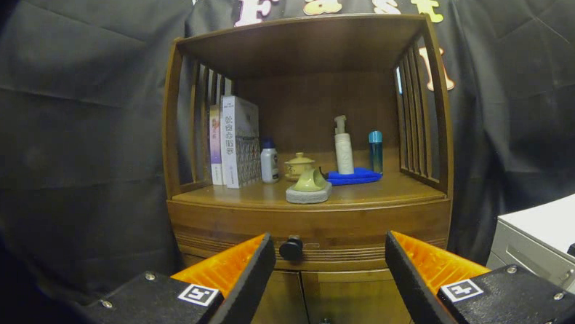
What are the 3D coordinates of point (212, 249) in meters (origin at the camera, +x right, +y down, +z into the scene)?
(-0.162, 0.211, 0.453)

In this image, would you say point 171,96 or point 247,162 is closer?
point 171,96

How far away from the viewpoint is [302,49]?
20.82 inches

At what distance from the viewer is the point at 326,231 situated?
39.7cm

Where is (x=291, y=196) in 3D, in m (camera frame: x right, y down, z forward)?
(0.007, 0.070, 0.423)

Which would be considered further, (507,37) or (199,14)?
(199,14)

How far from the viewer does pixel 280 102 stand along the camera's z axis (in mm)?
764

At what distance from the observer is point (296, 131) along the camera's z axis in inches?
29.97

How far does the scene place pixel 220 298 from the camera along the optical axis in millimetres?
80

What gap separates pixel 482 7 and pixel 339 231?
1538 mm

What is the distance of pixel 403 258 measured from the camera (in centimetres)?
10.7

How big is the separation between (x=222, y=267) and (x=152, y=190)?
1064 millimetres

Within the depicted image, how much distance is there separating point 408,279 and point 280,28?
0.505 m

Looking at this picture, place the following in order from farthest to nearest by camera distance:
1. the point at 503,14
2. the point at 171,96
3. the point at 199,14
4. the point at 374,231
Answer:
the point at 199,14, the point at 503,14, the point at 171,96, the point at 374,231

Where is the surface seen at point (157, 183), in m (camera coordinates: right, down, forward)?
(-0.623, 0.131, 1.013)

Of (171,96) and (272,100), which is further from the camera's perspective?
(272,100)

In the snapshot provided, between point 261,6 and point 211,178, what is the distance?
1436mm

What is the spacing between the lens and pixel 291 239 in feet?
1.302

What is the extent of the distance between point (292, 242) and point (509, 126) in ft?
3.662

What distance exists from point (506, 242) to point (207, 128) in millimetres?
852

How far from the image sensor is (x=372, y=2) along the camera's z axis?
1.157 m

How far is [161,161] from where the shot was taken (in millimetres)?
1045

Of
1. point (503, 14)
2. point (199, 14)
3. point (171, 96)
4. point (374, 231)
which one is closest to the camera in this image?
point (374, 231)
